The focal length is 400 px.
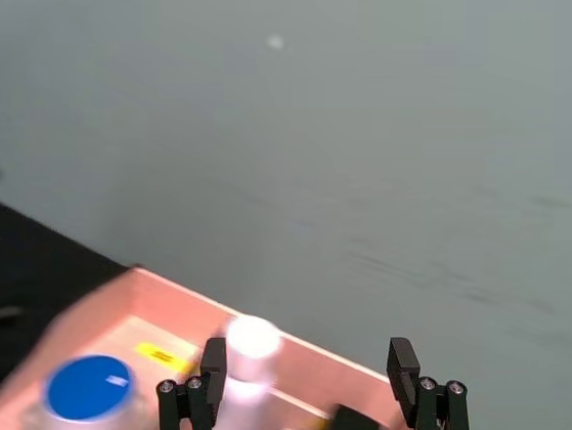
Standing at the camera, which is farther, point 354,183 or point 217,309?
point 354,183

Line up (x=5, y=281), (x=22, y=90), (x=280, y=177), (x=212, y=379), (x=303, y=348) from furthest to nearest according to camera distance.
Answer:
(x=22, y=90) > (x=5, y=281) > (x=280, y=177) > (x=303, y=348) > (x=212, y=379)

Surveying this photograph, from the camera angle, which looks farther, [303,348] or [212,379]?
[303,348]

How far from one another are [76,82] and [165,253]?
271mm

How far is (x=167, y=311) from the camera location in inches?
14.93

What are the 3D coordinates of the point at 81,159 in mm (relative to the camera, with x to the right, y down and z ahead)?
(-306, -83, 603)

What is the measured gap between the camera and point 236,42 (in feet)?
1.507

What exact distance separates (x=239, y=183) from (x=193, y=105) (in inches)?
4.41

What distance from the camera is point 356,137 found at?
0.435 m

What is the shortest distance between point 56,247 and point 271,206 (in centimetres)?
36.0

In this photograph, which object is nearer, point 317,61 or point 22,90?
point 317,61

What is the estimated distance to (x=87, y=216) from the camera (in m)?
0.630

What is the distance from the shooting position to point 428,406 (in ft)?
0.418

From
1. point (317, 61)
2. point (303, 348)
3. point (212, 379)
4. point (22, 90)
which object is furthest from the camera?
point (22, 90)

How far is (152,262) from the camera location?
59.9 centimetres

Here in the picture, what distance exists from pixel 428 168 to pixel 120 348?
1.124 feet

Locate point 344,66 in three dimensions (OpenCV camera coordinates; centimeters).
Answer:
(6.1, -15.5, 42.1)

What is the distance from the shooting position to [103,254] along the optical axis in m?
0.635

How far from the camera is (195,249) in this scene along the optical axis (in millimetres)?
561

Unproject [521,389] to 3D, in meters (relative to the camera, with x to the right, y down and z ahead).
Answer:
(0.259, 0.192, 0.434)

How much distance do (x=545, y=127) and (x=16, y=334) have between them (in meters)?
0.585

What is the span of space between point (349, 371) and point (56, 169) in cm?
54.7

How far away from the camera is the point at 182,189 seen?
21.43 inches
